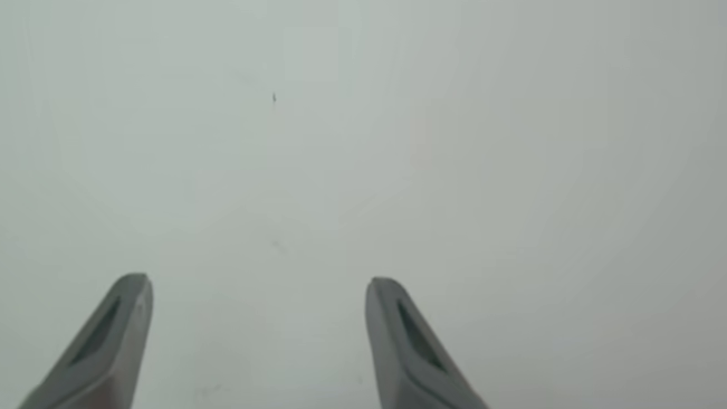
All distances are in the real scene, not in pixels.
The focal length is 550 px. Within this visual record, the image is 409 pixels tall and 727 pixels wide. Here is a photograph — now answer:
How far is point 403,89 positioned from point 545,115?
0.145m

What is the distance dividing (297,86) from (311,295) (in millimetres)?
239

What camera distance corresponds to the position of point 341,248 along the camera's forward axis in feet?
2.035

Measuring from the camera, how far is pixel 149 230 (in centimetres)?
59.2

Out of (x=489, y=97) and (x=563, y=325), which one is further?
(x=563, y=325)

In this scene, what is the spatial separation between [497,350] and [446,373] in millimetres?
634

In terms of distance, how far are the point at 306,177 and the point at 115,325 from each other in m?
0.508

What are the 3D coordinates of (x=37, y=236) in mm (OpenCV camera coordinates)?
(-378, 34, 580)

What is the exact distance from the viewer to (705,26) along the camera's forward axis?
576mm

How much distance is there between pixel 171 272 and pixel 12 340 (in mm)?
241

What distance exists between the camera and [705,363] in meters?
0.708

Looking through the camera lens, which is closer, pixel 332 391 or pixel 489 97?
pixel 489 97

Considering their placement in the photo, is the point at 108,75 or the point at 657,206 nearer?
the point at 108,75

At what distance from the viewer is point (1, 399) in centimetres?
64.5

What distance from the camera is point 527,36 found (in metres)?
0.565

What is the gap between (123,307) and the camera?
8.8cm

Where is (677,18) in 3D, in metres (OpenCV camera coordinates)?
(0.288, -0.171, 0.572)

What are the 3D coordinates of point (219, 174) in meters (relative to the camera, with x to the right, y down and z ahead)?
(-0.156, -0.033, 0.579)

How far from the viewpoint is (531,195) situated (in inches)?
24.31

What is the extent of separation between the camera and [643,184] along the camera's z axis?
24.58 inches

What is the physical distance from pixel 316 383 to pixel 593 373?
339mm
